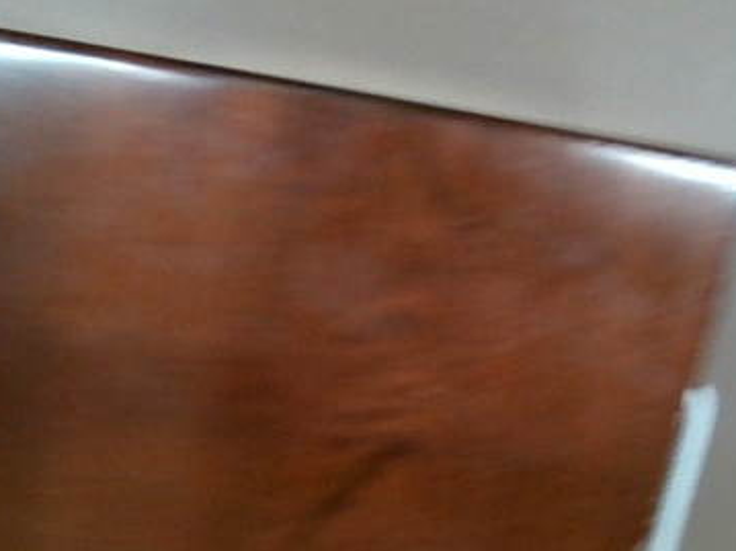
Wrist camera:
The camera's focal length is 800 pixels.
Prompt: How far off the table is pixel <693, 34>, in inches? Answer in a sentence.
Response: Measured up from the table, pixel <693, 34> is at 0.0 inches.

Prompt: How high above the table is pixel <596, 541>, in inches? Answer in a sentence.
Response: Pixel <596, 541> is 8.4 inches above the table.

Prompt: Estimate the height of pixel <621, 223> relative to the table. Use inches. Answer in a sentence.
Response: Relative to the table, the height of pixel <621, 223> is 8.3 inches.

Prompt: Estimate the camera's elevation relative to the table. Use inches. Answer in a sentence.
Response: The lens's height over the table is 18.6 inches.

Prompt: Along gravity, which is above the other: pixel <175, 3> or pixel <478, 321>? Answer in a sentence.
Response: The one that's higher is pixel <478, 321>.

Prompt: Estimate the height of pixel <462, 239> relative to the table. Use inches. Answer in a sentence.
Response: Pixel <462, 239> is 8.3 inches above the table.

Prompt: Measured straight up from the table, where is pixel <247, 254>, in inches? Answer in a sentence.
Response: Measured up from the table, pixel <247, 254> is at 8.4 inches.

